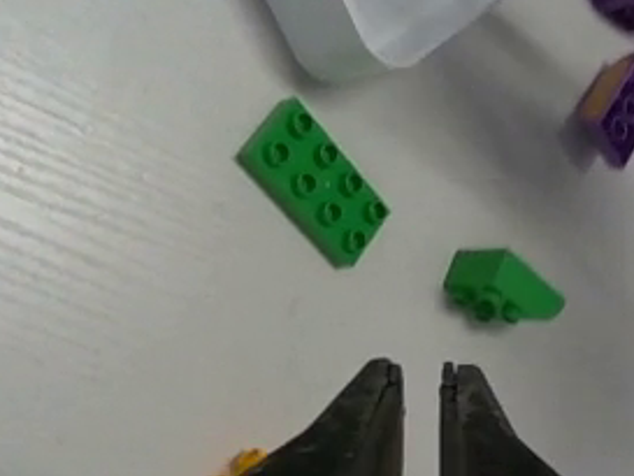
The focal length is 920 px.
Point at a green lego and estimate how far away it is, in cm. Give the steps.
Location: (289, 156)
Opposite edges: (262, 125), (368, 242)
Apparent size = √((368 - 262)² + (242 - 125)²) = 158 px
Actual size ≈ 6.2 cm
Depth = focal length × actual size / apparent size = 920 × 6.2 / 158 = 36.1 cm
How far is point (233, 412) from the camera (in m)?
0.337
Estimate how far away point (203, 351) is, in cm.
32.9
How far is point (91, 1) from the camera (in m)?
0.300
